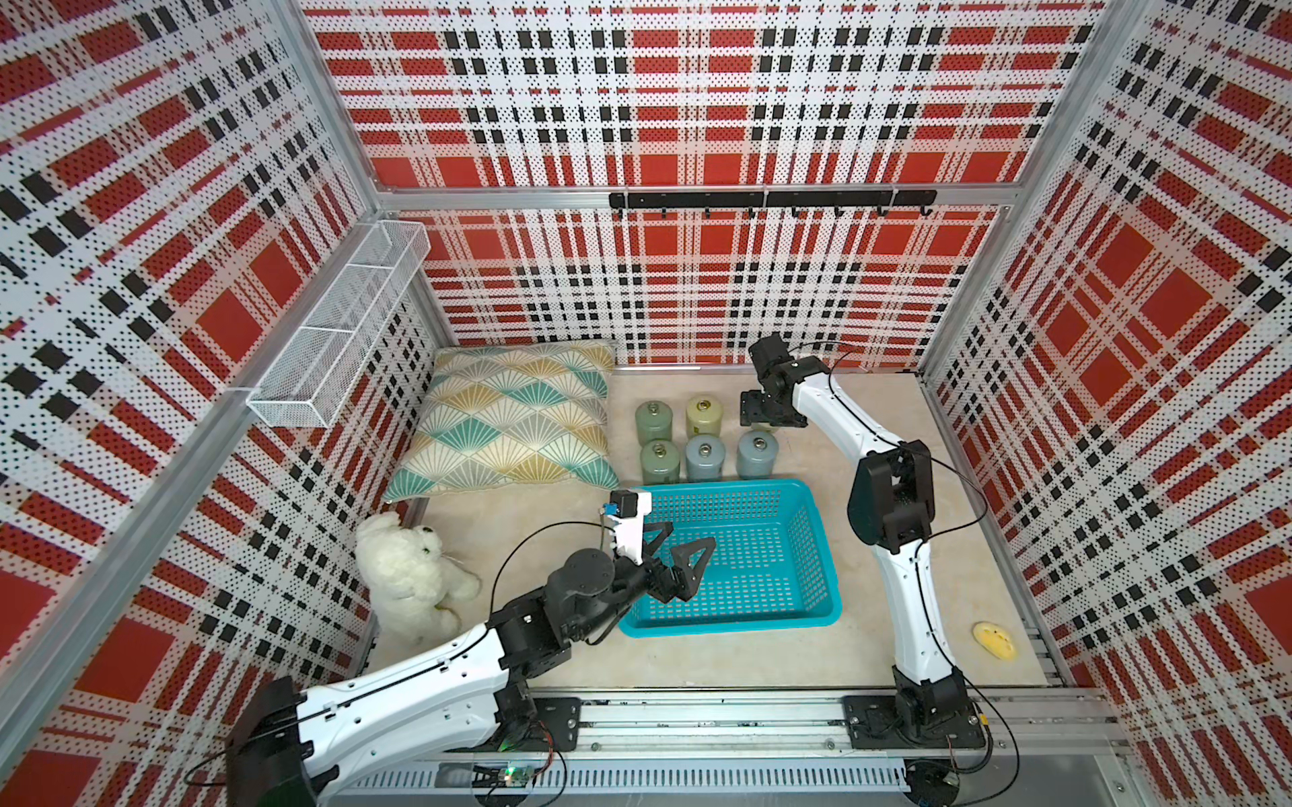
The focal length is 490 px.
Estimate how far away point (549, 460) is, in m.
0.918
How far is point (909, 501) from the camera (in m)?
0.632
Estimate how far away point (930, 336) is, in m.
1.210
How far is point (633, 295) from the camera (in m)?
1.128
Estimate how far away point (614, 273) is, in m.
1.078
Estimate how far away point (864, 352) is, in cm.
125.0
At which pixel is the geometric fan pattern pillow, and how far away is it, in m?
(526, 414), 0.936 m
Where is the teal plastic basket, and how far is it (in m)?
(768, 567), 0.912 m
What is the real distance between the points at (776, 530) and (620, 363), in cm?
59.8
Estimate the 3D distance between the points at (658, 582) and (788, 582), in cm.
36.8
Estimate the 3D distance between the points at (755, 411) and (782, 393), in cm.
16.4
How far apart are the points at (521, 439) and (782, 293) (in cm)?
65.9
